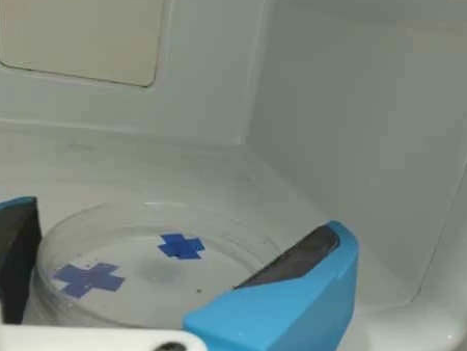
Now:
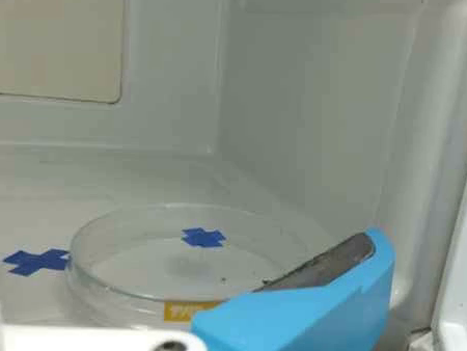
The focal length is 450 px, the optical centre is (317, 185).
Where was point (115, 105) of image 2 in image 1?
[148, 89]
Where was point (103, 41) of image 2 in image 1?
[140, 20]
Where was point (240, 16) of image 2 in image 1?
[285, 6]
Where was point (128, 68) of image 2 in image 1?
[163, 51]
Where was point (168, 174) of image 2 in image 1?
[199, 169]
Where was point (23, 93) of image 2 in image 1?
[53, 70]
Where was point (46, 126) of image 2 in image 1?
[74, 106]
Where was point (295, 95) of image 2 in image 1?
[345, 104]
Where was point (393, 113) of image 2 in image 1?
[466, 150]
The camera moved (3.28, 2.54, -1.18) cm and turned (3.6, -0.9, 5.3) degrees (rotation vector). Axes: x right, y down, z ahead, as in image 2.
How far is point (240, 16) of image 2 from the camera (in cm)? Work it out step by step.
Same point in image 1: (285, 6)
Lens distortion: small
Without the rotation = (285, 6) rotated by (-3.6, 0.9, -5.3) degrees = (278, 41)
Shift in x = 278 - 240 = 38 px
Pixels from centre = 278 - 317 = -39 px
Depth = (focal length · move right - pixels from centre · move ahead) / shift = (450 · 3.28 - (-39) · (-1.18)) / 38 = (1476 - 46.02) / 38 = 1429.98 / 38 = 37.6 cm
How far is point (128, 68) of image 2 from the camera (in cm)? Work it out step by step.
Same point in image 1: (163, 51)
Lens distortion: small
Without the rotation = (163, 51) rotated by (-3.6, 0.9, -5.3) degrees = (163, 96)
Shift in x = 163 - 128 = 35 px
Pixels from centre = 163 - 317 = -154 px
Depth = (focal length · move right - pixels from centre · move ahead) / shift = (450 · 3.28 - (-154) · (-1.18)) / 35 = (1476 - 181.72) / 35 = 1294.28 / 35 = 37.0 cm
